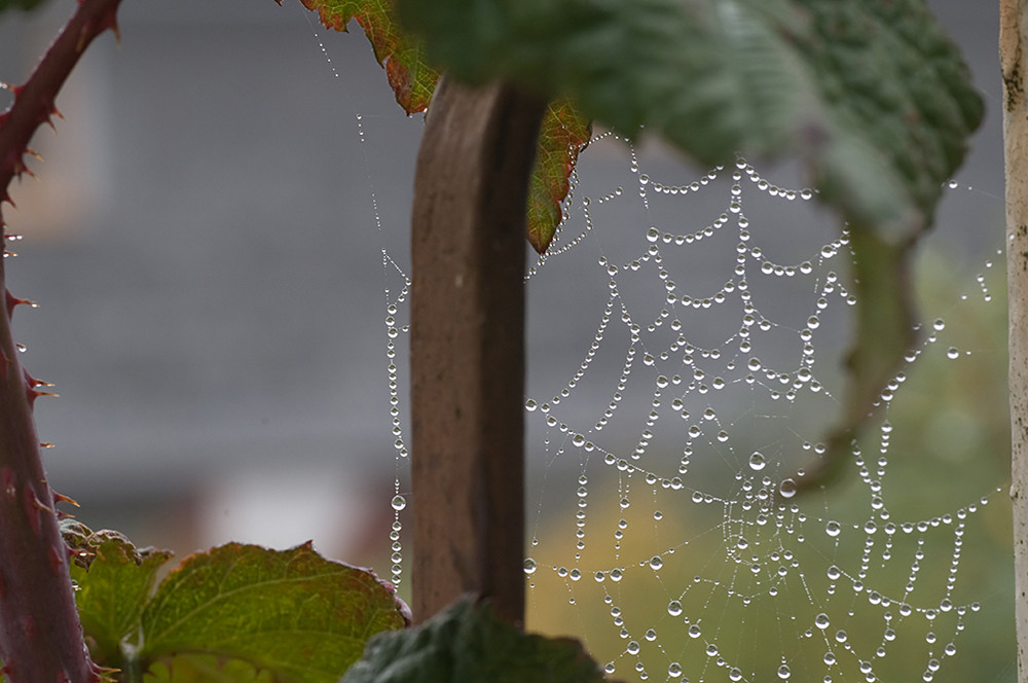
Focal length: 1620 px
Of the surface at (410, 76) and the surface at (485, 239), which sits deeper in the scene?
The surface at (410, 76)
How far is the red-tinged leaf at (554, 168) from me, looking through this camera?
33.6cm
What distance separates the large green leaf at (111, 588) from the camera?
34.7cm
